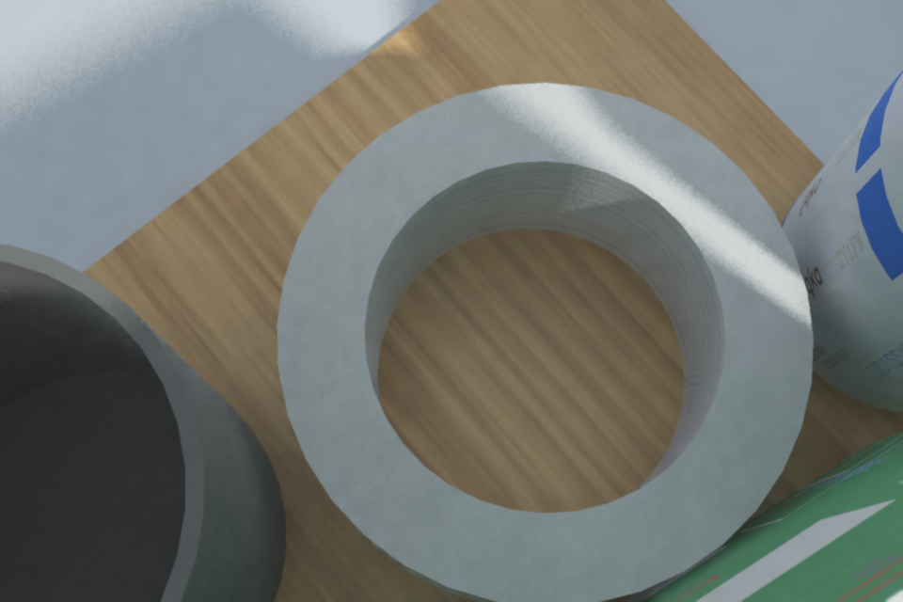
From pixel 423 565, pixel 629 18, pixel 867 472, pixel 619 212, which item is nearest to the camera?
pixel 867 472

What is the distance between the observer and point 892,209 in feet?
0.75

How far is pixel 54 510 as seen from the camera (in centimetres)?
29.7

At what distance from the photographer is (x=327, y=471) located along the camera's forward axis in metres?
0.26

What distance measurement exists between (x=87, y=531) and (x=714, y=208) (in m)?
0.16

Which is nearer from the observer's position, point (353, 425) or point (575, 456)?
point (353, 425)

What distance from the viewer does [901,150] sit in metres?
0.22

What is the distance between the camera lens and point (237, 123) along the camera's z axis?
329 mm

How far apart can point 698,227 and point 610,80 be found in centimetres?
7.5

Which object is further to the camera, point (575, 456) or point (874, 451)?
point (575, 456)

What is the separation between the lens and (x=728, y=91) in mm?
328

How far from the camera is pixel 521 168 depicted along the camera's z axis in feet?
0.91

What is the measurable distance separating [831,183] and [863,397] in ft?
0.20

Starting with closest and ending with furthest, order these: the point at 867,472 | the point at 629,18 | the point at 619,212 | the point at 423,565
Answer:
the point at 867,472 → the point at 423,565 → the point at 619,212 → the point at 629,18

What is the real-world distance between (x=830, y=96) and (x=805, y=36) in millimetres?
18

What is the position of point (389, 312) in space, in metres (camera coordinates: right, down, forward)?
(-0.015, 0.003, 0.309)

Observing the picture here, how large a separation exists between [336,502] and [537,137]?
0.09 meters

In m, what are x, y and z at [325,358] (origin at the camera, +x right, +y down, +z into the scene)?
(-0.026, 0.012, 0.261)

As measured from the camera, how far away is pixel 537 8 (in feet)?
1.09

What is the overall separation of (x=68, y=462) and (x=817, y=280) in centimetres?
18.0

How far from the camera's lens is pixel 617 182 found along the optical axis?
0.896 feet

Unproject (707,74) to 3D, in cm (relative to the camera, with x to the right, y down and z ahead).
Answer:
(6.8, -6.0, 32.9)
